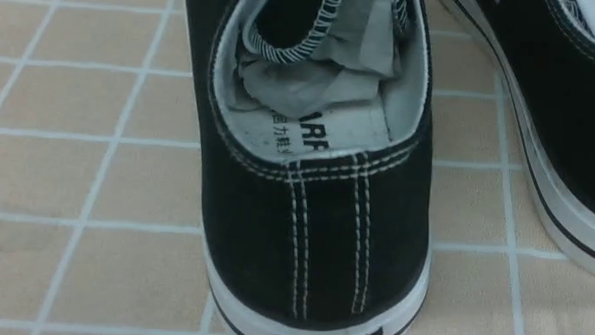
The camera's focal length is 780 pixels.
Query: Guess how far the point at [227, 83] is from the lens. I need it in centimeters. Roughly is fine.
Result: 23
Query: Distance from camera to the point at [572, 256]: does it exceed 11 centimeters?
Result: Yep.
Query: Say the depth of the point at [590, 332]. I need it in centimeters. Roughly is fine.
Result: 24
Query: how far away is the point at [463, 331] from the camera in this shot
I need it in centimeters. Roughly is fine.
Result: 24
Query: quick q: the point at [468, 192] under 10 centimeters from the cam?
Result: Nope.
